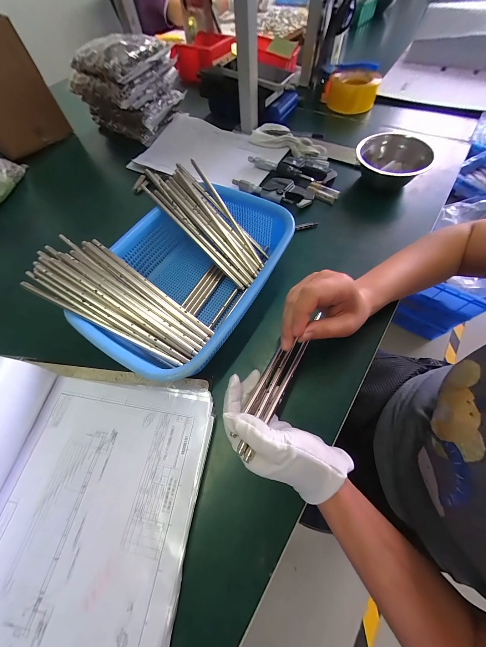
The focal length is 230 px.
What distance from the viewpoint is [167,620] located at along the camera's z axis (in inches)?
7.62

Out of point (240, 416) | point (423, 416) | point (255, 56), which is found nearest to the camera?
point (240, 416)

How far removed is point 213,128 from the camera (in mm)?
531

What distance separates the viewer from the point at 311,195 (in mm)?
415

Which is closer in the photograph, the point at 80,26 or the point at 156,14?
the point at 80,26

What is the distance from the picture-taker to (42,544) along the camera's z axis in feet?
0.738

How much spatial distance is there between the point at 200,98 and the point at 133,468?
0.777m

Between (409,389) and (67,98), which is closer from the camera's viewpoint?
(409,389)

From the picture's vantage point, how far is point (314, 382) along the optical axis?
284mm

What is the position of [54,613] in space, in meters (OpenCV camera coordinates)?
(-0.167, 0.258, 0.200)

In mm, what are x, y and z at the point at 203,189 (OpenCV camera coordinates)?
(-61, -208, 352)

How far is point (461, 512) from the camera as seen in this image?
0.594 ft

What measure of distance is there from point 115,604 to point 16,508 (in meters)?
0.141

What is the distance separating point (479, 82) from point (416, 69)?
0.516 ft

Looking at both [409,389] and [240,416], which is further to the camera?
[409,389]

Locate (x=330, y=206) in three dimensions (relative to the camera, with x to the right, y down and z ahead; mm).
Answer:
(163, -217, 419)

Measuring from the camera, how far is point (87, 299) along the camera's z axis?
268mm

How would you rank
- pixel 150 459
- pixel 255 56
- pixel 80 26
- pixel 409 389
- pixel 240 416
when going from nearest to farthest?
pixel 240 416 → pixel 150 459 → pixel 409 389 → pixel 255 56 → pixel 80 26

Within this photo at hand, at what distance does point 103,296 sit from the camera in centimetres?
27.4

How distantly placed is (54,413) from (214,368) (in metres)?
0.202

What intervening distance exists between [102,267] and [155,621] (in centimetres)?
35.8

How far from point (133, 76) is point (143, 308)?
1.646ft

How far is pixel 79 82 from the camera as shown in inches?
19.44
